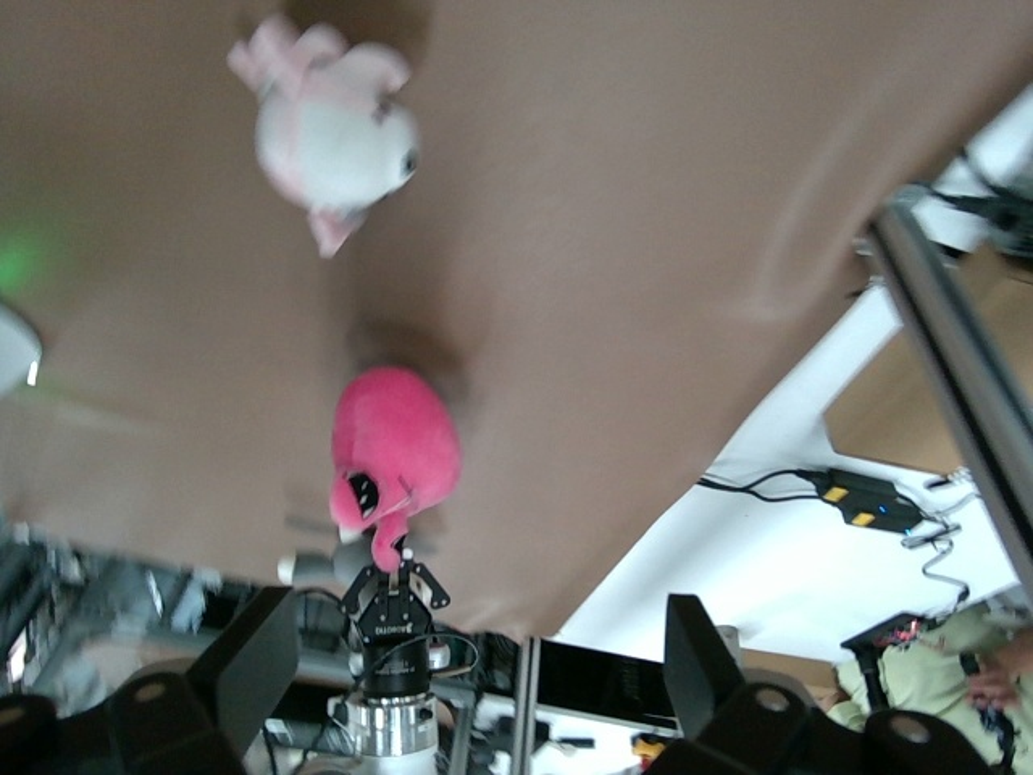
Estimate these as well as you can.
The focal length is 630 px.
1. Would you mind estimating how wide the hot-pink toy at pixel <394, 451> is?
roughly 0.146 meters
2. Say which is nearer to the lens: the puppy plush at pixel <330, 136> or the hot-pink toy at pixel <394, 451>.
the puppy plush
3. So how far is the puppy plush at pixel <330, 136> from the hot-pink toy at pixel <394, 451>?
roughly 0.331 meters
